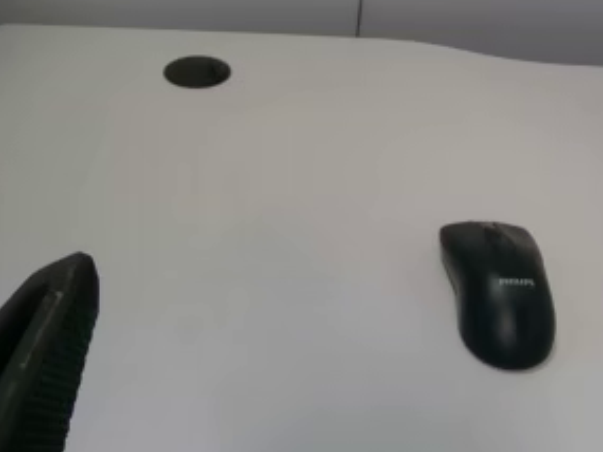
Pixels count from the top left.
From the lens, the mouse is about 40.5cm away.
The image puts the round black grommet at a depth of 60.0cm.
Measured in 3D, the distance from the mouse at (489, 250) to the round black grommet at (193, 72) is 33.1cm.
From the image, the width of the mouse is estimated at 5.0cm.
